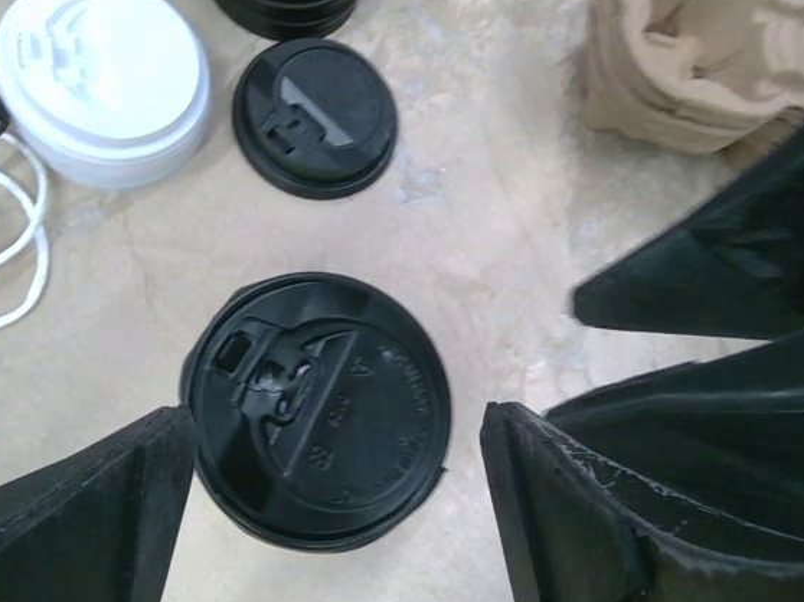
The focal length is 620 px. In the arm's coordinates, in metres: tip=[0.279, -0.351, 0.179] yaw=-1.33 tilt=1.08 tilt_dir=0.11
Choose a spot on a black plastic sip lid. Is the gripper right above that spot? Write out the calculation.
Black plastic sip lid: pixel (316, 386)
Going straight down, the gripper lands at: (312, 426)
Error right in the picture ≈ 0.001 m
Error up in the picture ≈ 0.012 m
Picture right, in the arm's axes = (cos(yaw), sin(yaw)) = (cos(-1.33), sin(-1.33)) = (0.238, -0.971)
Picture up, in the arm's axes = (-sin(yaw), cos(yaw)) = (0.971, 0.238)
Move = error right × picture right + error up × picture up = 0.001 × (0.238, -0.971) + 0.012 × (0.971, 0.238) = (0.012, 0.002) m
New position = tip + move = (0.279, -0.351) + (0.012, 0.002) = (0.291, -0.349) m
Length of the move = √(0.012² + 0.002²) = 0.012 m
Lined up (within 0.02 m)? 0.012 < 0.02, so yes
